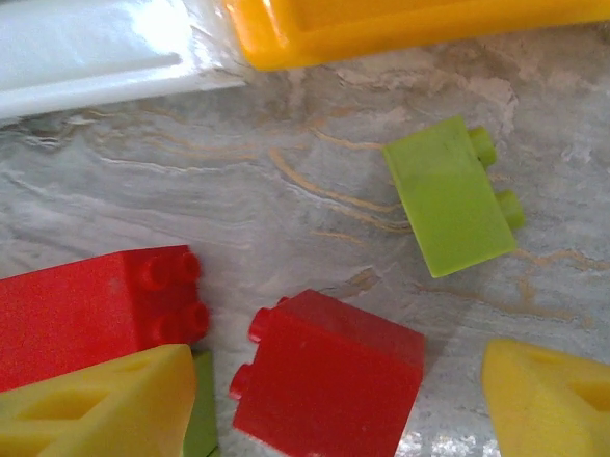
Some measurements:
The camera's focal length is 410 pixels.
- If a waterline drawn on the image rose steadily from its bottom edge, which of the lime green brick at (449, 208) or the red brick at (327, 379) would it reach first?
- the red brick
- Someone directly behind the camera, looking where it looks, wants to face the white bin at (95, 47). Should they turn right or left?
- left
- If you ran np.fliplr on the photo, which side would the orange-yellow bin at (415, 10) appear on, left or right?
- left
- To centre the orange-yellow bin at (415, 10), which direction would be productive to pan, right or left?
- right
